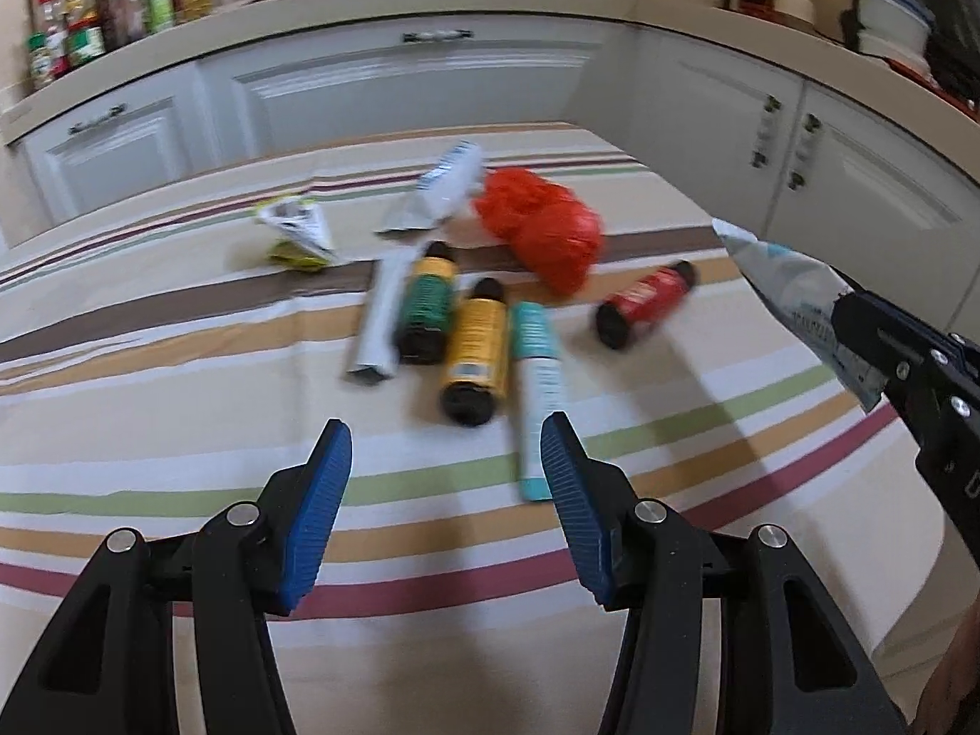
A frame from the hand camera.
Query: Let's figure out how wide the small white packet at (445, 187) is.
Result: 0.034 meters or so.
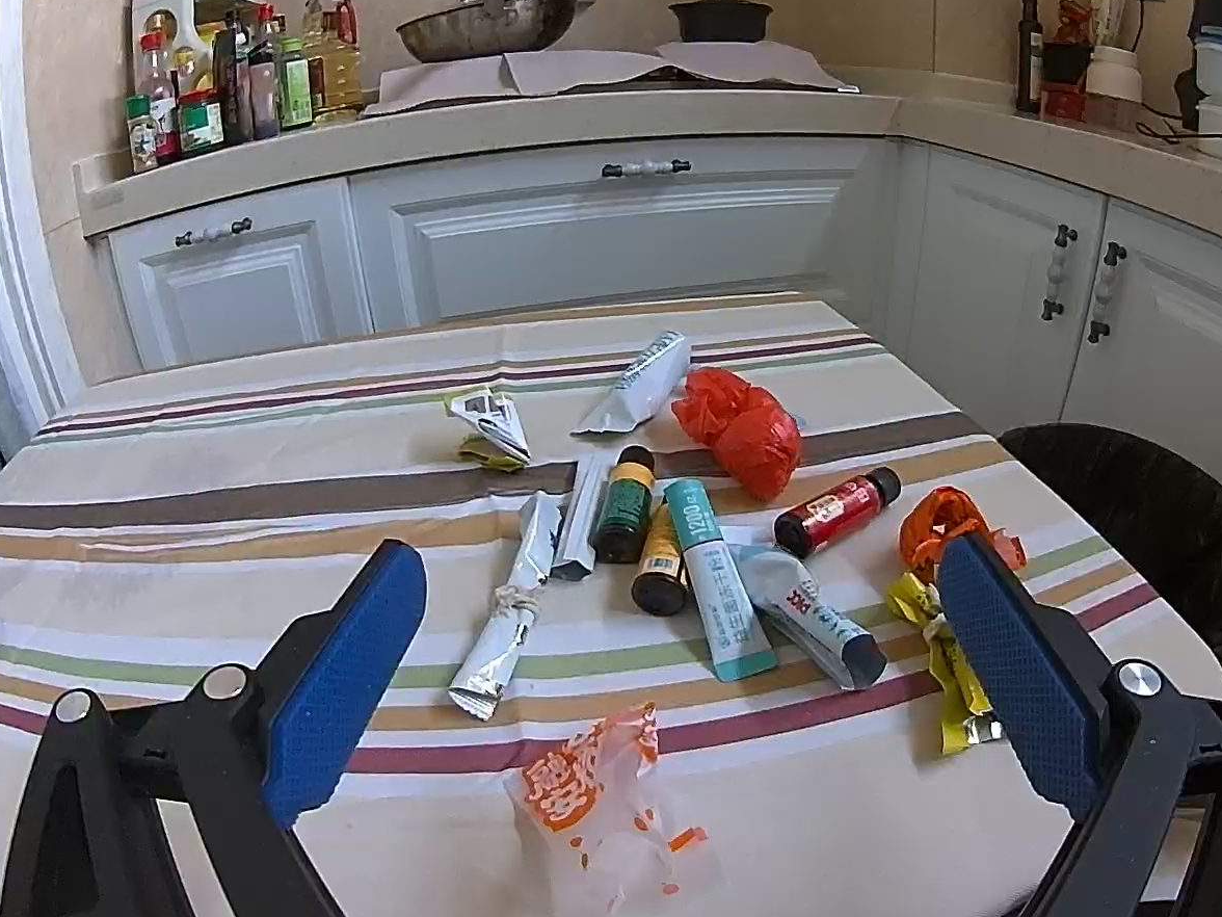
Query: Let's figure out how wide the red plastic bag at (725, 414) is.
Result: 0.044 meters or so.
